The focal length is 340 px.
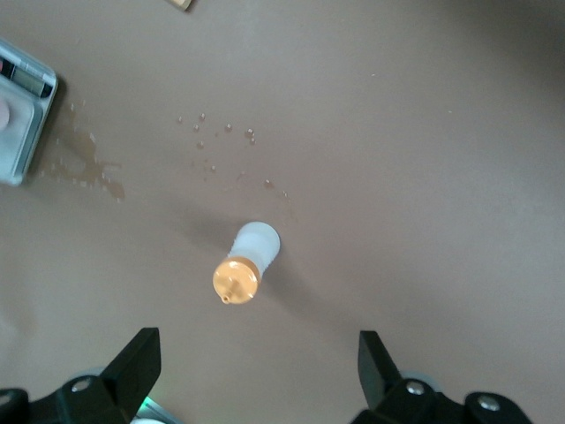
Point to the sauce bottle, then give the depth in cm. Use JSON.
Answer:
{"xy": [246, 265], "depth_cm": 39.8}

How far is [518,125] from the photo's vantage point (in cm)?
46.8

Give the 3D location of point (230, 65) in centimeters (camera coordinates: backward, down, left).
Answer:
(-50.5, -21.9, 8.0)

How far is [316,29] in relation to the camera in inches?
18.86

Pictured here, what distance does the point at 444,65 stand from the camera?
46.6cm

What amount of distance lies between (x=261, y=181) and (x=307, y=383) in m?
0.361

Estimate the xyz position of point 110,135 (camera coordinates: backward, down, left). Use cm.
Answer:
(-55.3, -12.7, 28.3)

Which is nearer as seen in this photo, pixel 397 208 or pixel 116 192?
pixel 397 208

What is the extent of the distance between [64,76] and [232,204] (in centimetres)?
34.0

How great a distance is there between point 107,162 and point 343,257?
0.418 metres

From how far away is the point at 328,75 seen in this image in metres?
0.489

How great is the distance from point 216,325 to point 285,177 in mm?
288

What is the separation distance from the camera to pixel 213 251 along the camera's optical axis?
0.569 metres

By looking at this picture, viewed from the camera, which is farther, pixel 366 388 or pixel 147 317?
pixel 147 317

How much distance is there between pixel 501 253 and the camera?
50.5 centimetres

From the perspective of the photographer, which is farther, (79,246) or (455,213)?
(79,246)

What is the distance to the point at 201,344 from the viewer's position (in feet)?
1.997

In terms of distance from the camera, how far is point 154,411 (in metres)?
0.655
